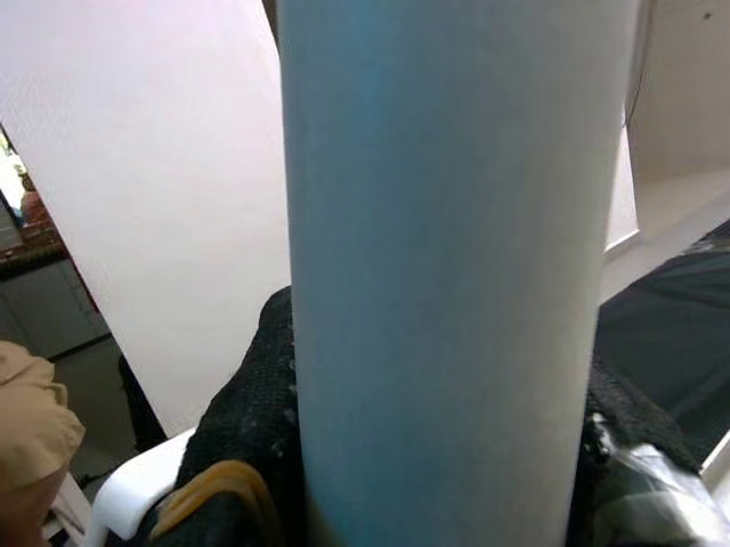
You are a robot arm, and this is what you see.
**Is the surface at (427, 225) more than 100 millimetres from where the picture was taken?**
No

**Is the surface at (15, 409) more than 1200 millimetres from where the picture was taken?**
No

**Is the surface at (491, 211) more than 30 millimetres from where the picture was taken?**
Yes

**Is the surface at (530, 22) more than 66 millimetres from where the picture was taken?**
No

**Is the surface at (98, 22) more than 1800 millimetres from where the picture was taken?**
No

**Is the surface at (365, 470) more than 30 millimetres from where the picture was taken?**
Yes

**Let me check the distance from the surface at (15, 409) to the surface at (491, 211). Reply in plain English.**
Straight line: 997 millimetres.

